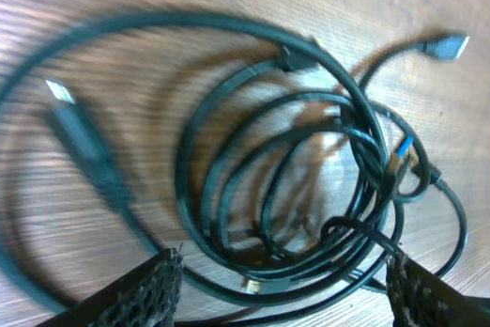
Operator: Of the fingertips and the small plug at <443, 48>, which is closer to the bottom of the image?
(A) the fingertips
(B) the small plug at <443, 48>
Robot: (A)
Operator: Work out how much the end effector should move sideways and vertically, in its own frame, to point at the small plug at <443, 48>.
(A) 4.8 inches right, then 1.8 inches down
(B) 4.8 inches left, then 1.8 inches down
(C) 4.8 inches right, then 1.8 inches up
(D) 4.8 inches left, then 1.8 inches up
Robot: (C)
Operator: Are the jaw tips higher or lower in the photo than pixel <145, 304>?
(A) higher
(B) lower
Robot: (A)
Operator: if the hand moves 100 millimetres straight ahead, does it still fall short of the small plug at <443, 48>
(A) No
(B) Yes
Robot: (B)
